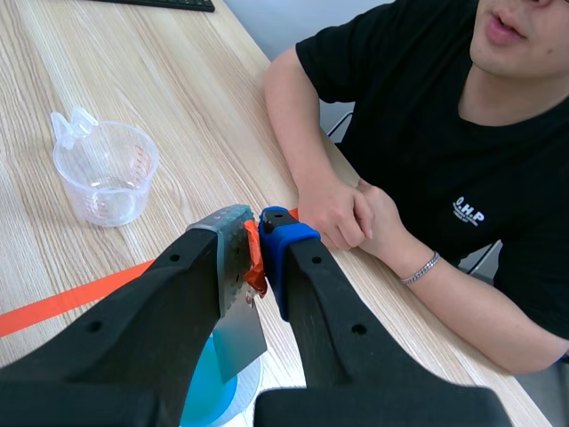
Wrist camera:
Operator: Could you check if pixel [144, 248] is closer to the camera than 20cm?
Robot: no
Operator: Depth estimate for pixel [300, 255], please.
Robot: 9.3cm
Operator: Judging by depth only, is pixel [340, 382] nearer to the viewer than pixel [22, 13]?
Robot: yes
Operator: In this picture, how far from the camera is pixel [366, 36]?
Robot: 53.1cm
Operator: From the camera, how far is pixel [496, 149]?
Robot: 48.0cm
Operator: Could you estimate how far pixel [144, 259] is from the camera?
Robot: 38.7cm
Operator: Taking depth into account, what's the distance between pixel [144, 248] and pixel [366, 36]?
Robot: 44.3cm
